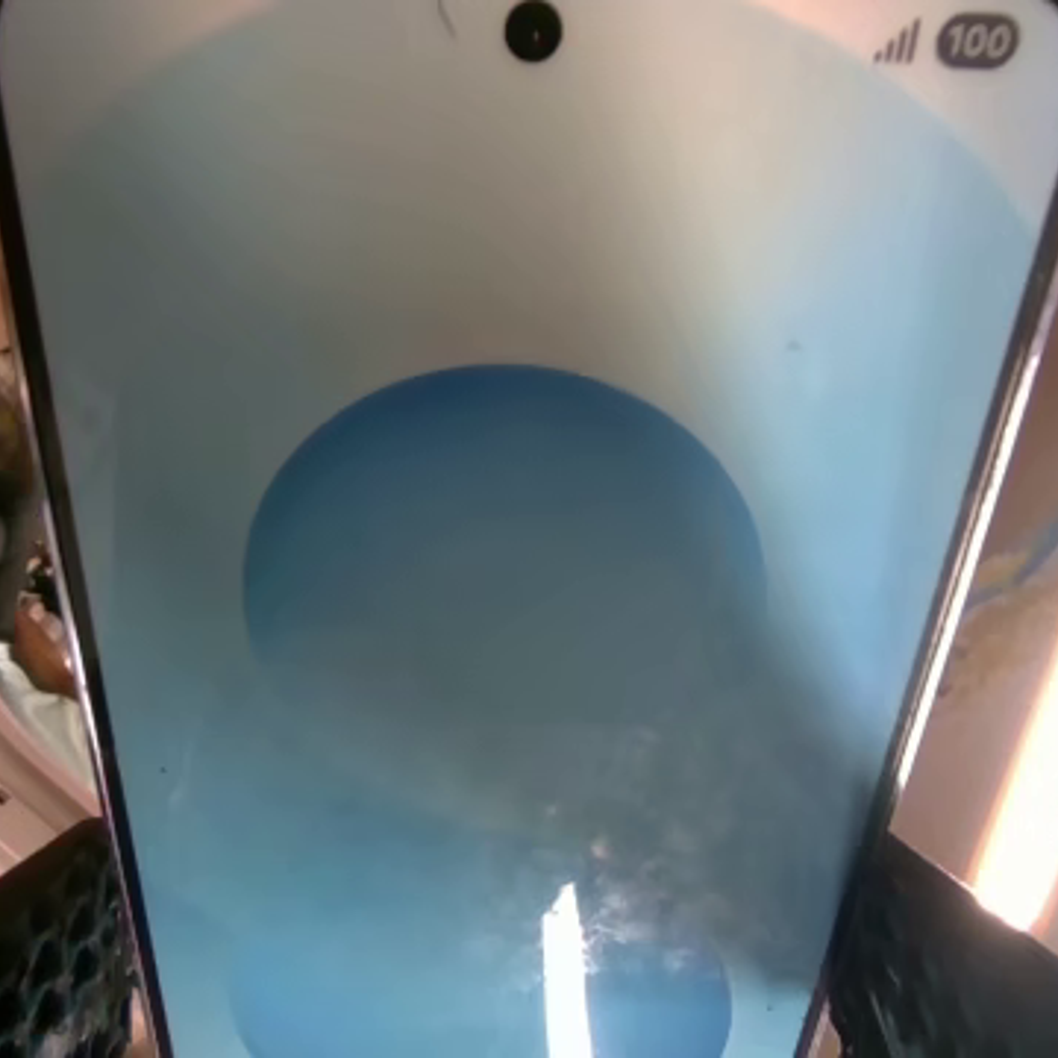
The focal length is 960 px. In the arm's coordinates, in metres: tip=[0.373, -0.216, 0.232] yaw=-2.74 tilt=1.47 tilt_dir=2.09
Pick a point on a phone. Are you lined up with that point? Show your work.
Phone: at (527, 292)
Spot straight below the gripper: (477, 868)
Error right in the image ≈ 0.044 m
Error up in the image ≈ 0.014 m
Image right, in the arm's axes = (cos(yaw), sin(yaw)) = (cos(-2.74), sin(-2.74)) = (-0.920, -0.391)
Image up, in the arm's axes = (-sin(yaw), cos(yaw)) = (0.391, -0.920)
Move = error right * image right + error up * image up = 0.044 * (-0.920, -0.391) + 0.014 * (0.391, -0.920) = (-0.035, -0.030) m
Target = tip + move = (0.373, -0.216) + (-0.035, -0.030) = (0.338, -0.246) m
Length of the move = sqrt((-0.035)^2 + (-0.030)^2) = 0.046 m
Lined up (within 0.02 m)? 0.046 >= 0.02, so no
